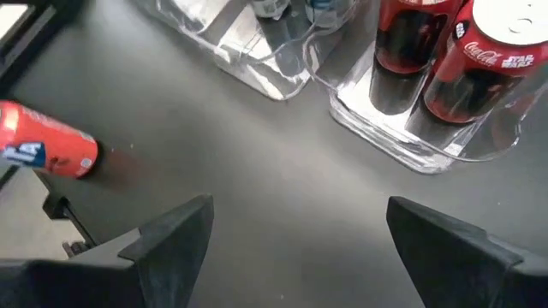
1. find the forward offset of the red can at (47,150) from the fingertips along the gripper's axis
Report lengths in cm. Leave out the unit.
21.1
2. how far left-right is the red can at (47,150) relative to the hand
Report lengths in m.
left by 0.279
